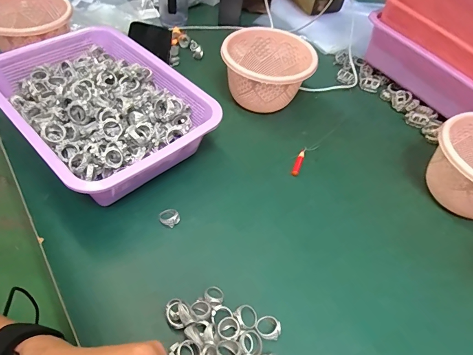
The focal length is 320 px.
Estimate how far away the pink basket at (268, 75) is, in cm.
54.2
